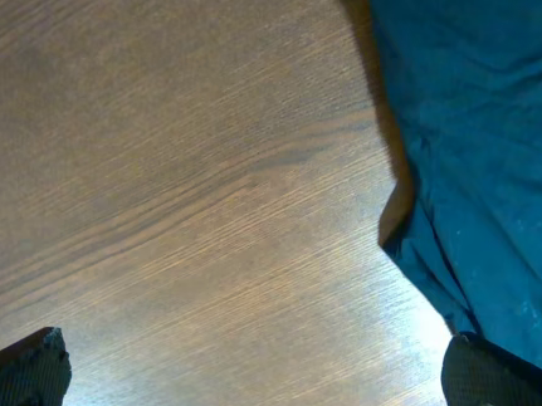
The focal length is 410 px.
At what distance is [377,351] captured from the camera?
34.7cm

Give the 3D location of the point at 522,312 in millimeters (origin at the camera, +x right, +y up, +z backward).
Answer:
(197, -86, -325)

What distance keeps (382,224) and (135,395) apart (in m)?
0.256

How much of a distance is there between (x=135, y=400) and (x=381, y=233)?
25.5cm

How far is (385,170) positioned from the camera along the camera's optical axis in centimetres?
31.8

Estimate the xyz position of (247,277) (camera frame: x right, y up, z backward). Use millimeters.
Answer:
(-20, -60, -331)

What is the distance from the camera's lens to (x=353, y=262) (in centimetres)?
33.1

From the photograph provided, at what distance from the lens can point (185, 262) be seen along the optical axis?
32.7 cm

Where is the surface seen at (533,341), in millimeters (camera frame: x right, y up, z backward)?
(209, -110, -331)

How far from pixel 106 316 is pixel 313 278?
0.175m

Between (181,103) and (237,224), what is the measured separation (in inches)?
4.01

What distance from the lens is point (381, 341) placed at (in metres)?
0.345

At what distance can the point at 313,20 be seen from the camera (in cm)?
29.7

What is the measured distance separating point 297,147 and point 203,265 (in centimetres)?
12.0

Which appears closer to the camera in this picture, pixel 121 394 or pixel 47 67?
pixel 47 67

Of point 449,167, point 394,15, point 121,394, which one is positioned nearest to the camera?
point 394,15

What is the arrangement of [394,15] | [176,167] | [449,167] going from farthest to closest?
[176,167], [449,167], [394,15]

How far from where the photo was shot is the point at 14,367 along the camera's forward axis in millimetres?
72

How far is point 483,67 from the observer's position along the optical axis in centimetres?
27.2

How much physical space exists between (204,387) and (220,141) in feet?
0.692

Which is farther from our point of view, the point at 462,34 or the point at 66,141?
the point at 66,141

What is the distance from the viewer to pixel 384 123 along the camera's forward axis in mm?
311

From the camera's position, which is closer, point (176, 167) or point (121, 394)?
point (176, 167)
